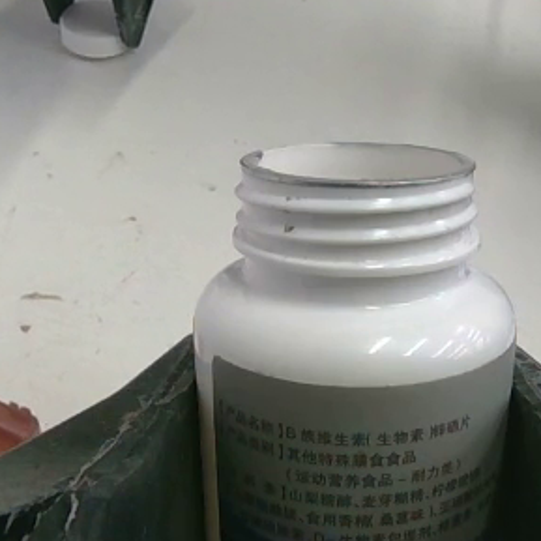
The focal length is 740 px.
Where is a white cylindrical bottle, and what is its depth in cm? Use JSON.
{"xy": [356, 349], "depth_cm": 9.3}
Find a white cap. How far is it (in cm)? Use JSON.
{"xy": [88, 32], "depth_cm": 40.5}
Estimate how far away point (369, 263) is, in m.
0.094
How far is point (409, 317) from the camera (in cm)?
9.7
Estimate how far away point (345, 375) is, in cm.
9.3
